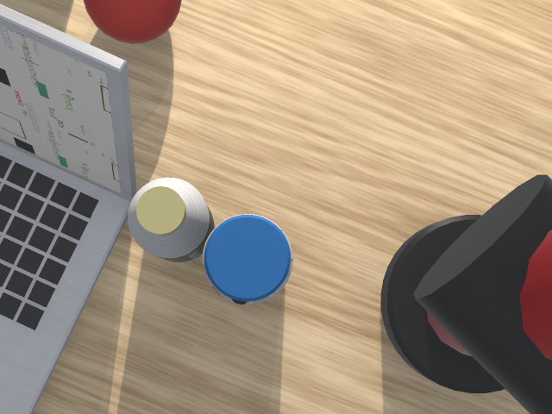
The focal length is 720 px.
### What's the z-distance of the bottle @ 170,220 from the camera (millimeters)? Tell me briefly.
Looks like 449 millimetres.

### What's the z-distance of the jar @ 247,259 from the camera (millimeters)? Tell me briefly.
Looks like 461 millimetres.

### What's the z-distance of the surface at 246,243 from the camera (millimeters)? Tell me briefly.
Looks like 462 millimetres.

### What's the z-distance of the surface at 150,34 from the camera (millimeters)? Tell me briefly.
Looks like 558 millimetres.

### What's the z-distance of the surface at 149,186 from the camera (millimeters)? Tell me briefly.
Looks like 483 millimetres.

